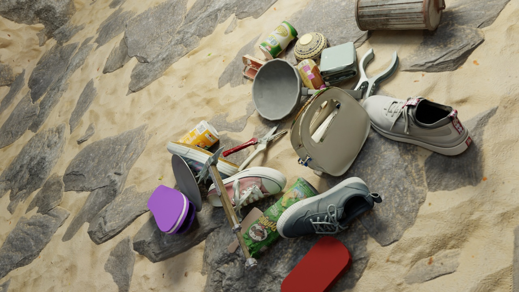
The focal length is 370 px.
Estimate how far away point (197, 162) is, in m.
1.037
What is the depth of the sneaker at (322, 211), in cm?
82.5
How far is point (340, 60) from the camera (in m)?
1.021
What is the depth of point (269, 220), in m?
0.863
